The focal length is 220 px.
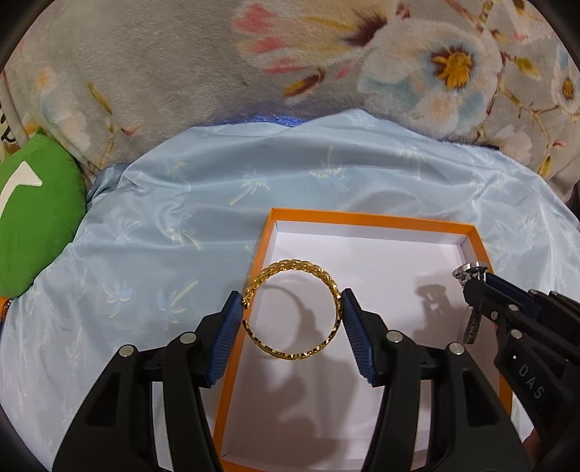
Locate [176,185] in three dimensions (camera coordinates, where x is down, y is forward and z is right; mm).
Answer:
(-63, 248, -141)

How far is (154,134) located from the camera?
0.258 m

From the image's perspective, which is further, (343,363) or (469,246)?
(469,246)

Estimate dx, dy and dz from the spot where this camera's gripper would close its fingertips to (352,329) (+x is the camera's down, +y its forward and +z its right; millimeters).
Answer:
(9, -36, 30)

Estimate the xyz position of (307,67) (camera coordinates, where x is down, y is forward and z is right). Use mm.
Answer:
(-191, 200, 20)

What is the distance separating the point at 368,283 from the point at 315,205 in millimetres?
88

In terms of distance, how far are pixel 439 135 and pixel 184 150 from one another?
14.01 inches

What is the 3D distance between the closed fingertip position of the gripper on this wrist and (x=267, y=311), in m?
0.046

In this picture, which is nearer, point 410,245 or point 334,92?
point 410,245

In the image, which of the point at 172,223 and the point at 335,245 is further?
the point at 172,223

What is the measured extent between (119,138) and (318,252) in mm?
348

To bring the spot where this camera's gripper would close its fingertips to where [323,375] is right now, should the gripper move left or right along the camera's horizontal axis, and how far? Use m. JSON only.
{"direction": "right", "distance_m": 0.023}

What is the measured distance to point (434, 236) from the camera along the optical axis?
0.186m

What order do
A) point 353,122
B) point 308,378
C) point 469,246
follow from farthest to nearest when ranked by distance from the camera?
point 353,122
point 469,246
point 308,378

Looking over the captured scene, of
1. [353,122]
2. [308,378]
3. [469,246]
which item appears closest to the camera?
[308,378]

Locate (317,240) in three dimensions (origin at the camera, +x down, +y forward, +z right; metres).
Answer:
(0.004, 0.207, 0.026)

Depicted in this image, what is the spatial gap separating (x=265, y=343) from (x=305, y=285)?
57 mm

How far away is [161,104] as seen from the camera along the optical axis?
8.85 inches

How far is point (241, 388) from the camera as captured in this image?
12.8 centimetres

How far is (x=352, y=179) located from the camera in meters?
0.209

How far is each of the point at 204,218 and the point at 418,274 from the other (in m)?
0.218

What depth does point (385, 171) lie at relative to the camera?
0.204 m

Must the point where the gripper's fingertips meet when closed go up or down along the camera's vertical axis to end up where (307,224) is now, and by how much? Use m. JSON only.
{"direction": "up", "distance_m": 0.045}

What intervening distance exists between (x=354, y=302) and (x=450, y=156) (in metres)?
0.222

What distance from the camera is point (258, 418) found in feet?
0.366

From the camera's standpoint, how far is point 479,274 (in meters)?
0.116

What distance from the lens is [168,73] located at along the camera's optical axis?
0.619 feet
